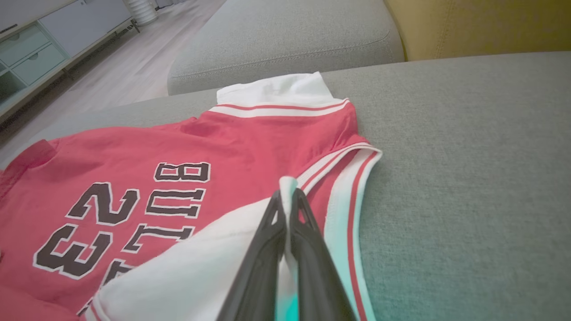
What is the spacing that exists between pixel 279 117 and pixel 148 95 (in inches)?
55.80

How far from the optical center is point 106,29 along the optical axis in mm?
2078

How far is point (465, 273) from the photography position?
118 millimetres

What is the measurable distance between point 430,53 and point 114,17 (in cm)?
305.6

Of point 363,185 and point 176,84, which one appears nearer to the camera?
point 363,185

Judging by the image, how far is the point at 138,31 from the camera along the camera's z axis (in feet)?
8.041

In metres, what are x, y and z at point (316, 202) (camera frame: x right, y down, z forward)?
(0.021, 0.016, 0.152)

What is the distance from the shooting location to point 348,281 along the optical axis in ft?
0.407

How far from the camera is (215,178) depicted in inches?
7.55

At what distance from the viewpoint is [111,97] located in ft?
4.633

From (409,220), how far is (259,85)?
0.681 ft

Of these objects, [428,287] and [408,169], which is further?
[408,169]

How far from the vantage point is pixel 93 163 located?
0.252 m

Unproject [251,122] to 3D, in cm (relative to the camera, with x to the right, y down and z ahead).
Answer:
(-3.4, -5.5, 21.6)

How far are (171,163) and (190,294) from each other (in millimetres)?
143

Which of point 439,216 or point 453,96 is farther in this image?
point 453,96

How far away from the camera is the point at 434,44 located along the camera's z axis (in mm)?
360
